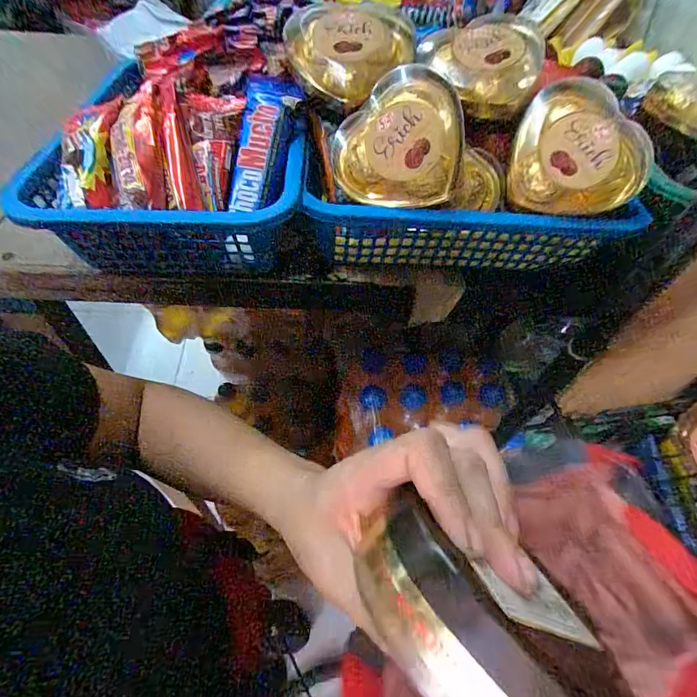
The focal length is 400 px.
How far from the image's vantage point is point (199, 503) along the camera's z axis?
12.06 inches

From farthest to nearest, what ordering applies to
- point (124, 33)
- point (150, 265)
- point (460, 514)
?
point (124, 33) > point (150, 265) > point (460, 514)

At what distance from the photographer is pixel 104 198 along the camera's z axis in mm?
271

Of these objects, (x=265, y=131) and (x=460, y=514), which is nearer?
(x=460, y=514)

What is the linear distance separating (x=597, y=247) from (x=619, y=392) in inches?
6.17

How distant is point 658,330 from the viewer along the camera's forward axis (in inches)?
13.75

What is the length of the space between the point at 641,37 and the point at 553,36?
0.14 m

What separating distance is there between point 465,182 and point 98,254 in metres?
0.28

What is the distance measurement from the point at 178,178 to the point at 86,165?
59mm

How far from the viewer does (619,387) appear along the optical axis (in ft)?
1.27

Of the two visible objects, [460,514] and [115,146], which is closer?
[460,514]

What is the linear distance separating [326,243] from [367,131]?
0.269 feet

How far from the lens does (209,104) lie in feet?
1.01

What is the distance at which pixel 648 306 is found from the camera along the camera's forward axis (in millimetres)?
343

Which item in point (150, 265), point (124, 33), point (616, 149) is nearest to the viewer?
point (616, 149)

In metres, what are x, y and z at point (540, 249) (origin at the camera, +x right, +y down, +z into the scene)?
(0.154, -0.080, 0.323)

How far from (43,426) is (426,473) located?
0.28 metres

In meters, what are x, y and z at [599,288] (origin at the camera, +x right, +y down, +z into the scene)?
(0.217, -0.052, 0.349)

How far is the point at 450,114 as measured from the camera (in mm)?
274

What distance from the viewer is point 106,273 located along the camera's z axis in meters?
0.32

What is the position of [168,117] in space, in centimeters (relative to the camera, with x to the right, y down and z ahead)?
(-13.3, -17.2, 29.9)

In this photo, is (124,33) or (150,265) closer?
(150,265)

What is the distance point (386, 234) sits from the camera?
0.30m
